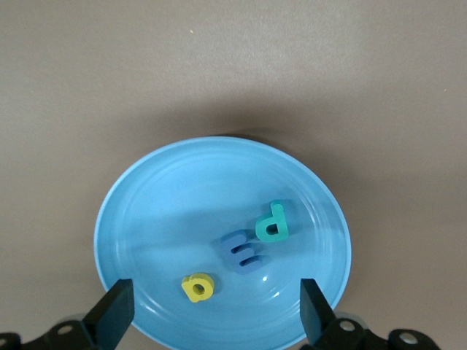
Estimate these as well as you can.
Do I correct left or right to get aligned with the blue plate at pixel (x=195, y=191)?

The answer is left.

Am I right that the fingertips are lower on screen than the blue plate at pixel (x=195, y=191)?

Yes.

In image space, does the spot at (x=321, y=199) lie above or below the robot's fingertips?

The spot at (x=321, y=199) appears above the robot's fingertips in the picture.

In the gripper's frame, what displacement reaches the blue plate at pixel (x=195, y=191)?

It's 21 mm to the left, 47 mm up and 60 mm forward.

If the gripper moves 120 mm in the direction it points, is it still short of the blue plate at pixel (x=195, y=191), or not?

No.

